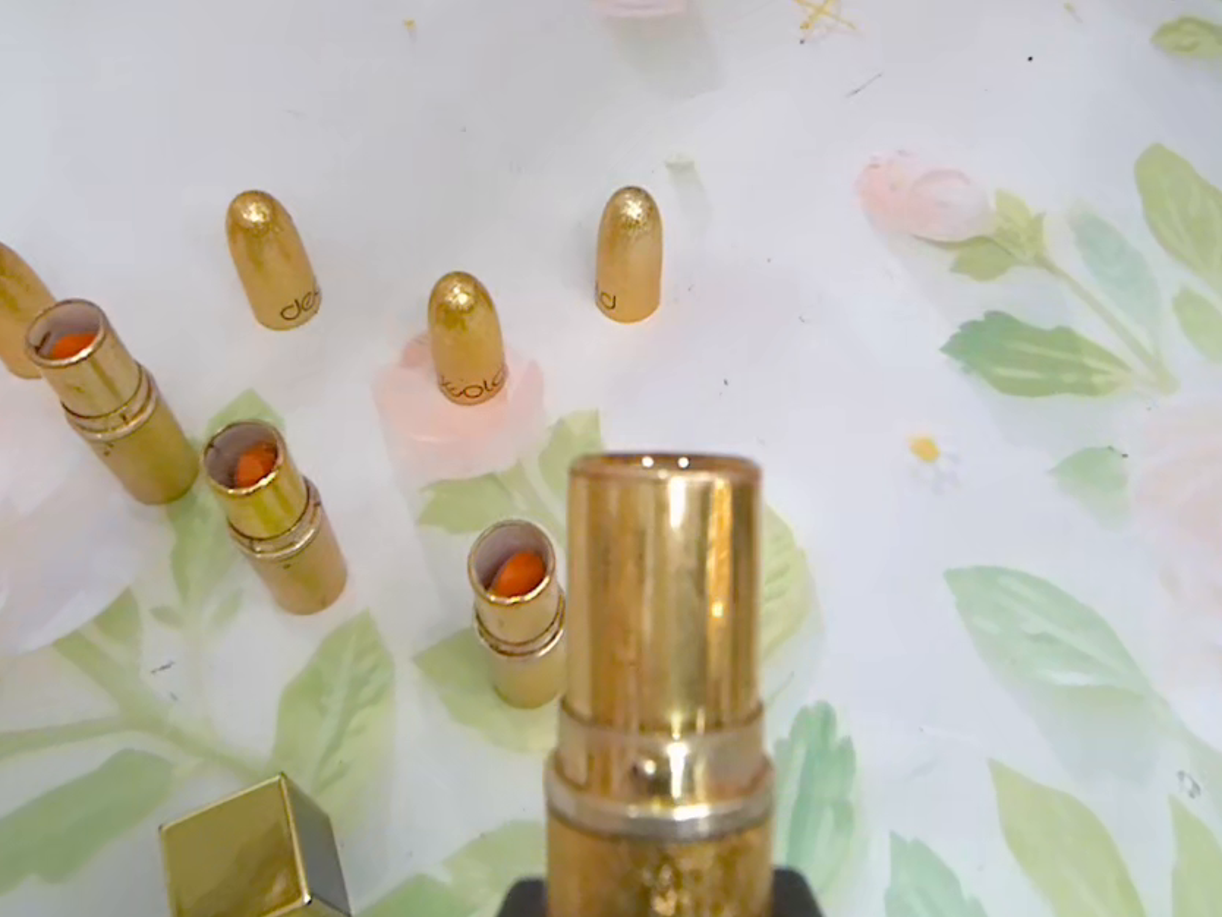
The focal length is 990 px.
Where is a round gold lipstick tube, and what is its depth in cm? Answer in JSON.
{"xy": [94, 374], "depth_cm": 21.6}
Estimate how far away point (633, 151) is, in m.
0.33
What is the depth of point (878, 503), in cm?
26.7
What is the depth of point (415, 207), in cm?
31.5
